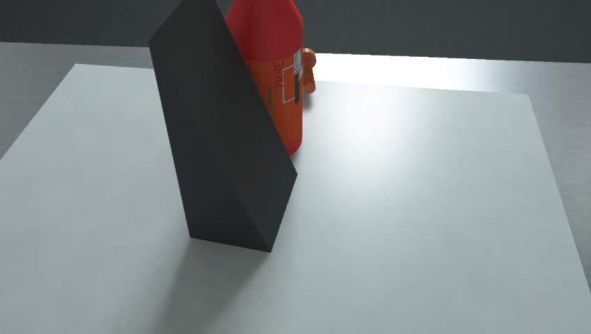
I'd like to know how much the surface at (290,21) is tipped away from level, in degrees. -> 62 degrees
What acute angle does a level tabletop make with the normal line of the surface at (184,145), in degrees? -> 0 degrees
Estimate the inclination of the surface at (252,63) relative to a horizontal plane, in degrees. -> 89 degrees
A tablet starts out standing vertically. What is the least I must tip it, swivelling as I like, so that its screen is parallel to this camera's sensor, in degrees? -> 43 degrees
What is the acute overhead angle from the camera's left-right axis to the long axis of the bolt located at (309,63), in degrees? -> 86 degrees
